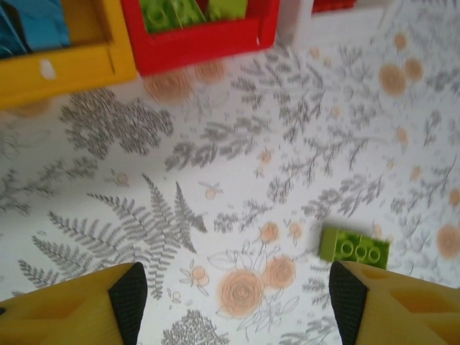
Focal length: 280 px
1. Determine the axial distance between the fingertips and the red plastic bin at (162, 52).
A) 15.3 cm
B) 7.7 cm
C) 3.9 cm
A
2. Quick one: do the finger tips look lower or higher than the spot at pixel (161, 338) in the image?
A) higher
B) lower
A
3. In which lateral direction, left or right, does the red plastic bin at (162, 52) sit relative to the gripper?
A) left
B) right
A
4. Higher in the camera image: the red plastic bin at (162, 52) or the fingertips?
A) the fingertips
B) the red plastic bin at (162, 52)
B
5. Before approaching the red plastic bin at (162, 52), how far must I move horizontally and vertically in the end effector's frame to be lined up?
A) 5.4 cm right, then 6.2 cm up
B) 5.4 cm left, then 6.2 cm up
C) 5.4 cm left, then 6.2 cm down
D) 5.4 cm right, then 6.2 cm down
B
